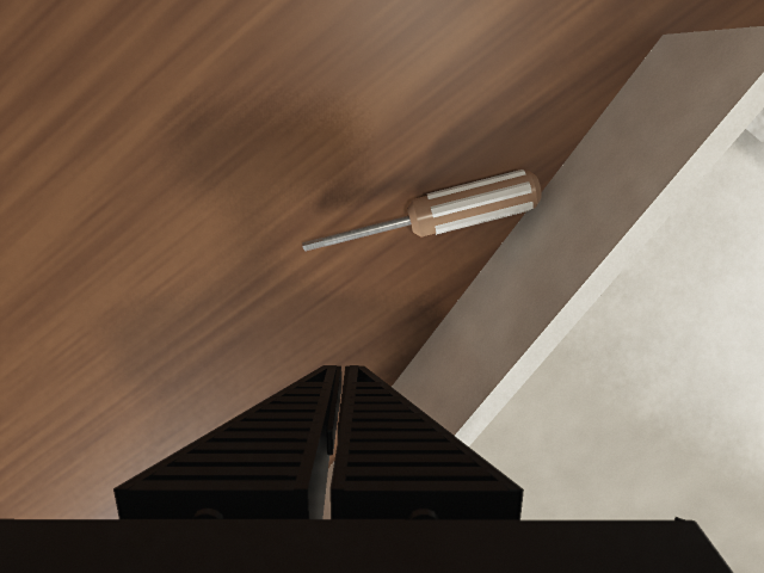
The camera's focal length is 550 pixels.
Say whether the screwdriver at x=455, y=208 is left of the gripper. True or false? false
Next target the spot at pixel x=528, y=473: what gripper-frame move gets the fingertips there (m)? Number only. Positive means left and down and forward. (-0.096, 0.134, 0.128)
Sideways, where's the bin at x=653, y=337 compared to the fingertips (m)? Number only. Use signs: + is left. -0.153
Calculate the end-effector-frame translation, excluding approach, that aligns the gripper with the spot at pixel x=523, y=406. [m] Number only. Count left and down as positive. (-0.089, 0.088)
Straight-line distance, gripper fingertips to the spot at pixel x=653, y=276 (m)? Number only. 0.192
